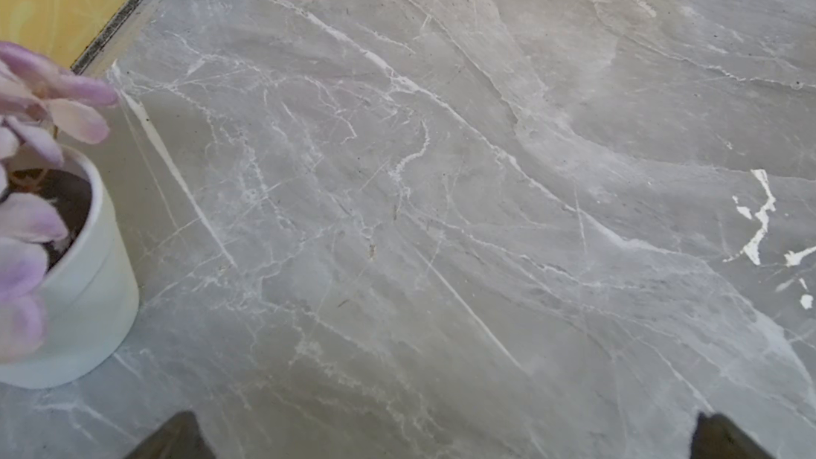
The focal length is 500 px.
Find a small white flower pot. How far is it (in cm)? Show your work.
Position in the image: (86, 291)
Edges: (44, 387), (111, 200)
Apparent size = √((111 - 44)² + (387 - 200)²) = 199 px
Physical size ≈ 6.6 cm
Depth = focal length × physical size / apparent size = 500 × 6.6 / 199 = 16.6 cm
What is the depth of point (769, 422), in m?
0.18
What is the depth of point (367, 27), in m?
0.33
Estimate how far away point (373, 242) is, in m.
0.23
